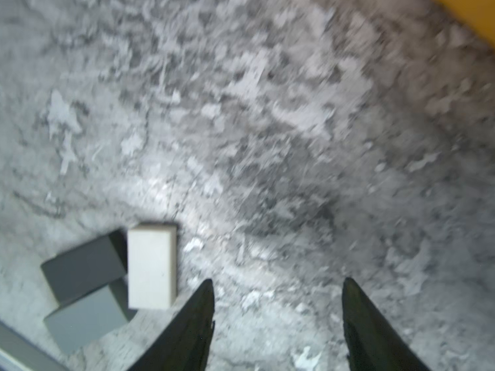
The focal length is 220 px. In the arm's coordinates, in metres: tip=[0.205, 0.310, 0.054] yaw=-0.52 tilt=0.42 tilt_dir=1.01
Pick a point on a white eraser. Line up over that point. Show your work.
White eraser: pixel (151, 241)
Where the gripper would land: (279, 251)
Gap right in the picture ~ -0.075 m
Gap up in the picture ~ 0.009 m
Picture right, in the arm's axes = (cos(yaw), sin(yaw)) = (cos(-0.52), sin(-0.52)) = (0.868, -0.497)
Picture up, in the arm's axes = (-sin(yaw), cos(yaw)) = (0.497, 0.868)
Move = gap right * picture right + gap up * picture up = -0.075 * (0.868, -0.497) + 0.009 * (0.497, 0.868) = (-0.061, 0.045) m
Goal = tip + move = (0.205, 0.310) + (-0.061, 0.045) = (0.144, 0.355) m
Length of the move = sqrt((-0.061)**2 + 0.045**2) = 0.076 m
Lined up before moving (within 0.02 m)? 0.076 >= 0.02, so no
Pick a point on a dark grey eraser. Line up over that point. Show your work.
Dark grey eraser: pixel (90, 266)
Where the gripper would land: (279, 251)
Gap right in the picture ~ -0.112 m
Gap up in the picture ~ -0.005 m
Picture right, in the arm's axes = (cos(yaw), sin(yaw)) = (cos(-0.52), sin(-0.52)) = (0.868, -0.497)
Picture up, in the arm's axes = (-sin(yaw), cos(yaw)) = (0.497, 0.868)
Move = gap right * picture right + gap up * picture up = -0.112 * (0.868, -0.497) + (-0.005) * (0.497, 0.868) = (-0.100, 0.051) m
Goal = tip + move = (0.205, 0.310) + (-0.100, 0.051) = (0.105, 0.361) m
Length of the move = sqrt((-0.100)**2 + 0.051**2) = 0.112 m
Lined up before moving (within 0.02 m)? 0.112 >= 0.02, so no
